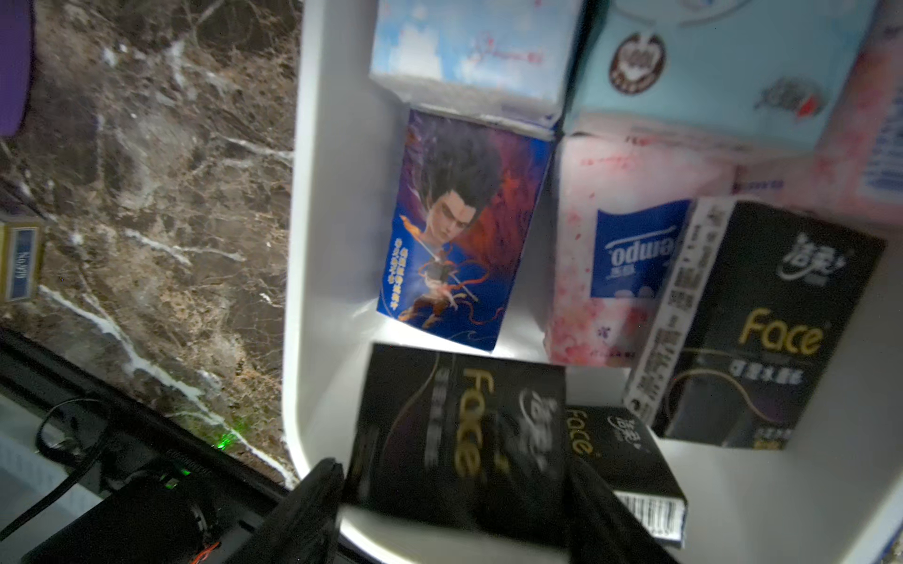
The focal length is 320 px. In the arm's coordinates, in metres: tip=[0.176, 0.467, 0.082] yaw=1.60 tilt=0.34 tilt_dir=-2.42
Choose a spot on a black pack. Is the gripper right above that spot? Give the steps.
Black pack: at (454, 419)
Spot straight below the gripper: (448, 469)
Offset right in the picture: about 0.004 m
Offset up in the picture: about 0.022 m
Picture right, in the arm's axes = (cos(yaw), sin(yaw)) = (cos(1.60), sin(1.60)) = (-0.029, 1.000)
Picture up, in the arm's axes = (-sin(yaw), cos(yaw)) = (-1.000, -0.029)
Move = offset right * picture right + offset up * picture up = 0.004 * (-0.029, 1.000) + 0.022 * (-1.000, -0.029) = (-0.022, 0.003) m
Target = tip + move = (0.176, 0.467) + (-0.022, 0.003) = (0.154, 0.470) m
Length of the move = sqrt((-0.022)^2 + 0.003^2) = 0.022 m
Lined up (within 0.02 m)? 0.022 >= 0.02, so no
